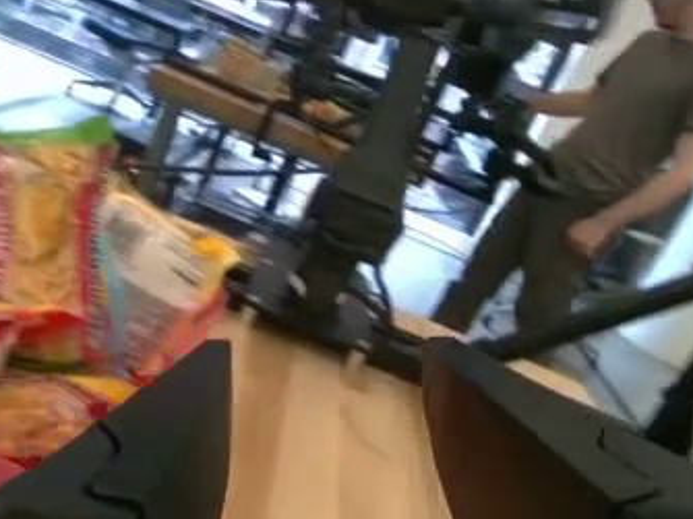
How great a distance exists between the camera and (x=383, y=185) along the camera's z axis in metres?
0.588

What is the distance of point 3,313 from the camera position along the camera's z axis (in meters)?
0.300

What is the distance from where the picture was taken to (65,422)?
30.2 cm

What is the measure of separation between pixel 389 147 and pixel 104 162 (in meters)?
0.292

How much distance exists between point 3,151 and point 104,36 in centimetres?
417.0

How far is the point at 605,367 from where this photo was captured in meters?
3.924

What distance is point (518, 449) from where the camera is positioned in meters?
0.078

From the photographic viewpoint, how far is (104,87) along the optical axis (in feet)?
13.681

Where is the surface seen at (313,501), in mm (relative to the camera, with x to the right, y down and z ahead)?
(-22, 152, 422)

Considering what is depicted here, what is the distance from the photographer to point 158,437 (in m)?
0.070

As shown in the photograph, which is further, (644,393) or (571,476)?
(644,393)

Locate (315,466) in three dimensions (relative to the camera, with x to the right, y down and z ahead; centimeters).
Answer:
(-2.3, 14.1, 45.8)

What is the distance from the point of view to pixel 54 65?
4.108 metres

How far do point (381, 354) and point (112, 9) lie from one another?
13.149ft

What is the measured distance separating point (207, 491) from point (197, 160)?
2.736 meters

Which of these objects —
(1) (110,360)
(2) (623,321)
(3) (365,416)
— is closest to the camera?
(1) (110,360)

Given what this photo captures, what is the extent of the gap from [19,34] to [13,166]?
439.8 centimetres

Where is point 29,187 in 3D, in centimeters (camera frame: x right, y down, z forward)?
(-17.3, -3.9, 34.8)

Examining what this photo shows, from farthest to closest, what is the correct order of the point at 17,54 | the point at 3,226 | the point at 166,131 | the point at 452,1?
the point at 17,54 > the point at 166,131 > the point at 3,226 > the point at 452,1

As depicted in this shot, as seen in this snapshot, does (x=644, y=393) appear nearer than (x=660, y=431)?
No

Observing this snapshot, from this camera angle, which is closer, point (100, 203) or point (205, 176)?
point (100, 203)

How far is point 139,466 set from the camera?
0.063 metres

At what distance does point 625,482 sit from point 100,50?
4540 mm
